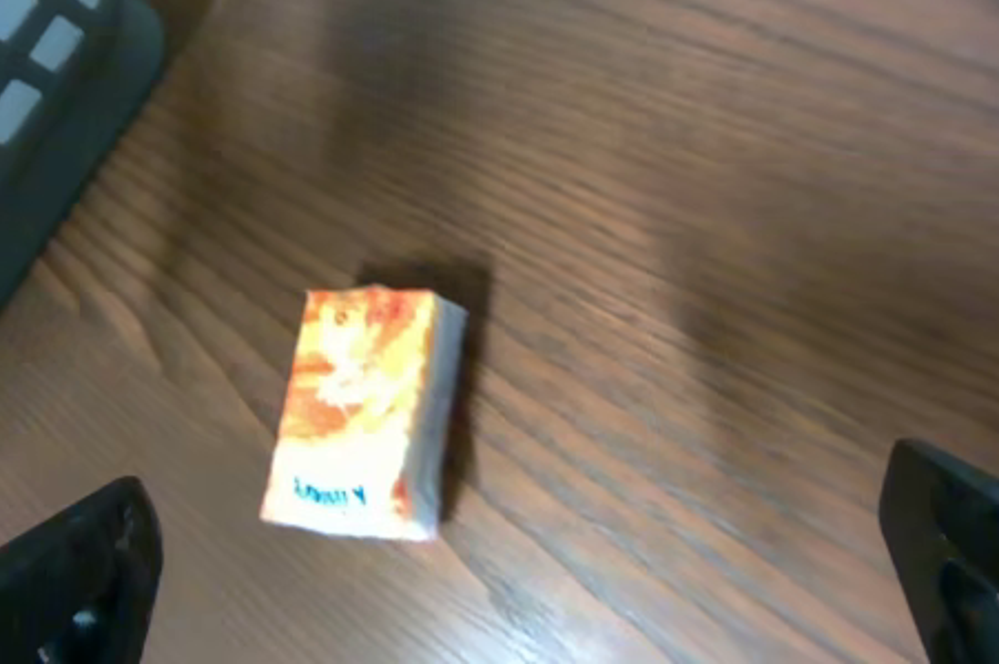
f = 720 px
(1) the orange snack packet near (355, 474) how wide
Measure in centimetres. A rough figure will do.
Solution: 5 centimeters.
(2) What's the range from the camera to the orange snack packet near (355, 474) (centimetres)? A rough figure will do.
Solution: 20 centimeters.
(3) How long is the orange snack packet near (355, 474), measured along its longest visible side (centimetres)? A rough figure will do.
Solution: 7 centimeters.
